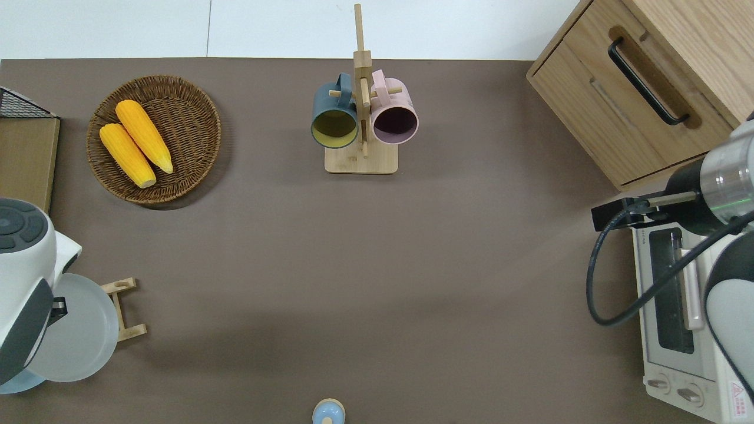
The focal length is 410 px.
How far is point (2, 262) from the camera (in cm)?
37.0
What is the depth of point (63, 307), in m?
0.60
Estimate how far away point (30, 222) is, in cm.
39.6
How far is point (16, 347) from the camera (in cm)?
37.5
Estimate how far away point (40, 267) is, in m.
0.41
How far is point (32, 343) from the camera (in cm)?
39.1
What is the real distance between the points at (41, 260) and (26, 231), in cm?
3.5
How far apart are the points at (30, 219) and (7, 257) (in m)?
0.04
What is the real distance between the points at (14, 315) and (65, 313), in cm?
25.3
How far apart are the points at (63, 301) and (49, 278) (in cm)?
15.9
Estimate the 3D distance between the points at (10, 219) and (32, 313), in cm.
9.2
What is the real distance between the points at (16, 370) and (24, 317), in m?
0.05
